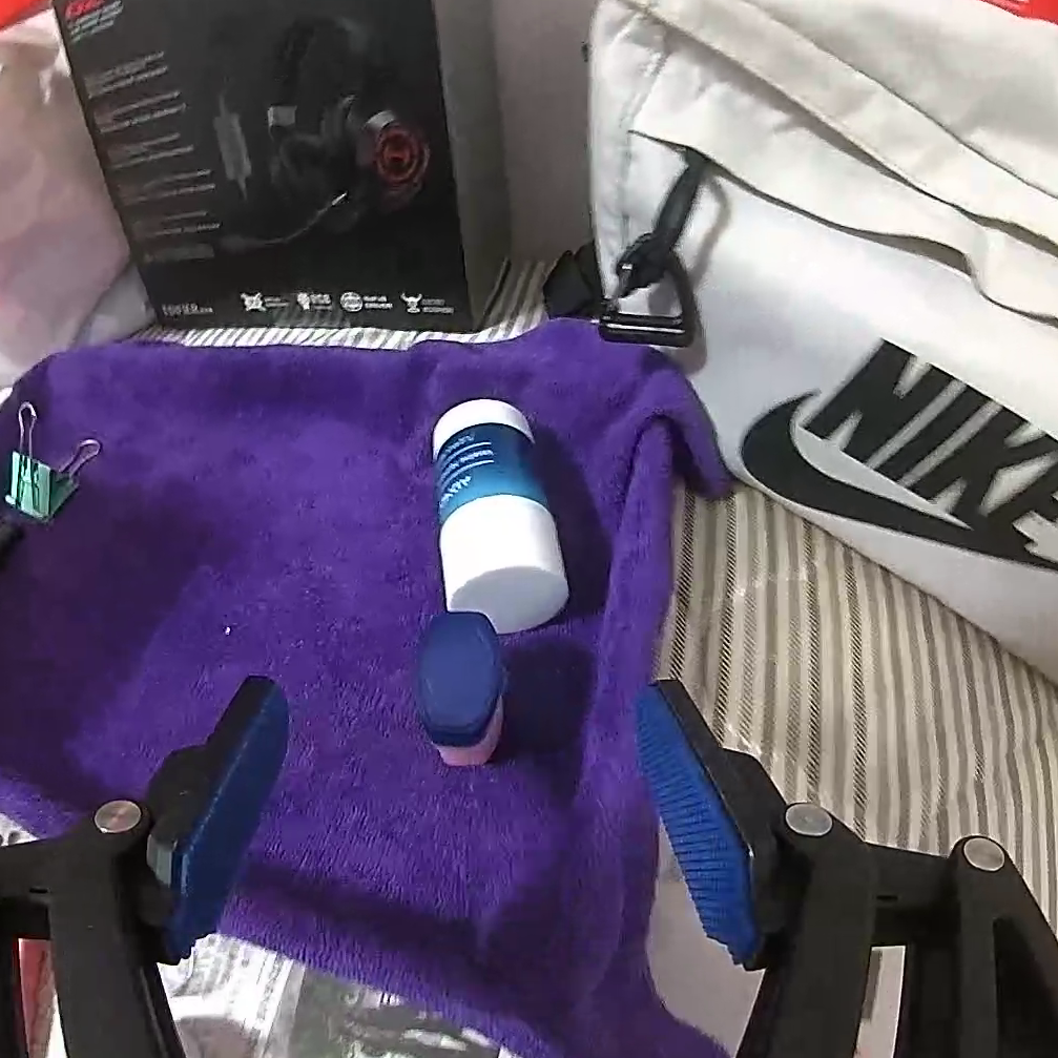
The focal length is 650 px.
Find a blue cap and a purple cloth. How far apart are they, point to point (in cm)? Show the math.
Blue cap: at (458, 682), depth ≈ 15.4 cm
Purple cloth: at (253, 521), depth ≈ 24.6 cm
Difference across the image ≈ 9.0 cm
Depth difference = 24.6 − 15.4 = 9.2 cm
Straight-line distance = √(difference across the image² + depth difference²) = √(9.0² + 9.2²) = 12.9 cm
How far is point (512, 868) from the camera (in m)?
0.15
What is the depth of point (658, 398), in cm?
21.0
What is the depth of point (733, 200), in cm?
16.5
